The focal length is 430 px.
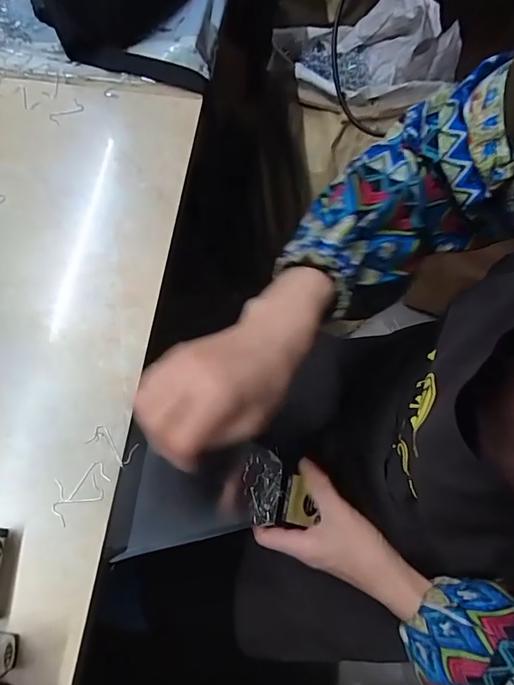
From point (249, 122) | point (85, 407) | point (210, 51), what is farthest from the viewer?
point (249, 122)

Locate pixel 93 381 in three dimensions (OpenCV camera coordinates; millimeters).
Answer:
(-127, 31, 311)

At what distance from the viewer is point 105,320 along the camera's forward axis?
0.335m

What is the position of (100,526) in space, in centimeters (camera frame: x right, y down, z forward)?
(-10.7, 12.6, 26.7)

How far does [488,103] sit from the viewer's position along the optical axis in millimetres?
319

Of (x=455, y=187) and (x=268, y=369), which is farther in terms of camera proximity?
(x=455, y=187)

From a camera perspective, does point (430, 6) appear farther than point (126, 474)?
Yes

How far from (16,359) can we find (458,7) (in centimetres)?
95.1

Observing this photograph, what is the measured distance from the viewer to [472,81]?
0.333 m

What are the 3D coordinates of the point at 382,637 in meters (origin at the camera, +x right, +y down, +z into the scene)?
(0.120, 0.291, 0.408)

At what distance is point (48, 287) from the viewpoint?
1.122ft

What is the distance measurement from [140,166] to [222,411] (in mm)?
272

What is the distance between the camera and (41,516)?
0.867 feet

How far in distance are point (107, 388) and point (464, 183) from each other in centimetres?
30.2

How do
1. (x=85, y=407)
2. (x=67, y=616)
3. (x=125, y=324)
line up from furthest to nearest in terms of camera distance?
(x=125, y=324)
(x=85, y=407)
(x=67, y=616)

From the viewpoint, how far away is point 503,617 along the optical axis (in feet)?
0.972

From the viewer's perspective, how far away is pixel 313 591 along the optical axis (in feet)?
1.419

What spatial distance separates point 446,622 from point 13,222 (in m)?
0.472

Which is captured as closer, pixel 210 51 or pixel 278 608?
pixel 278 608

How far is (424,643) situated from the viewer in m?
0.306

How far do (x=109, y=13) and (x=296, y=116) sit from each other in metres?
0.418

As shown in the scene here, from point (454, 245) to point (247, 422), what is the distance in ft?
0.834

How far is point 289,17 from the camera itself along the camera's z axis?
98.6 centimetres
